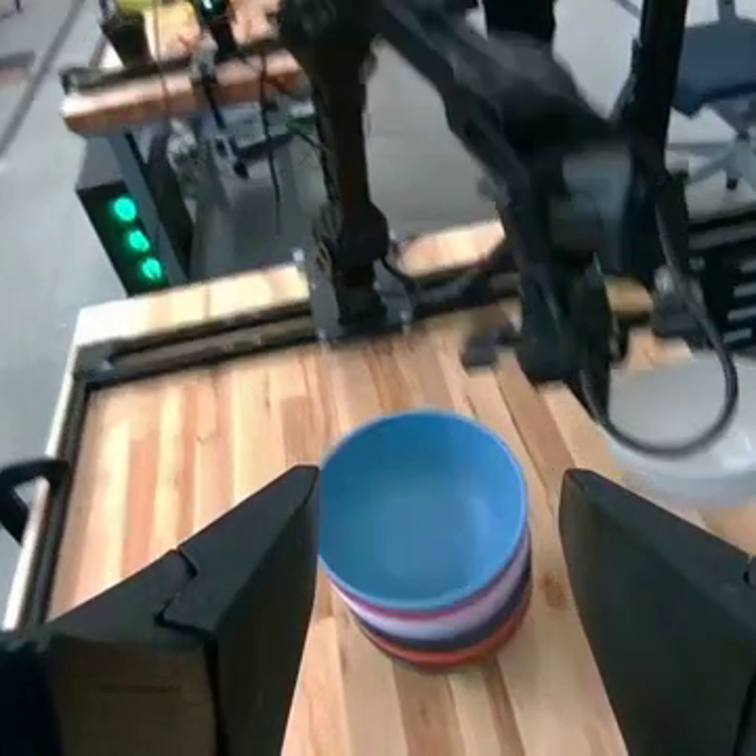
| fingers to the blue bowl at (x=421, y=473) forward along the tool axis | 0.365 metres |
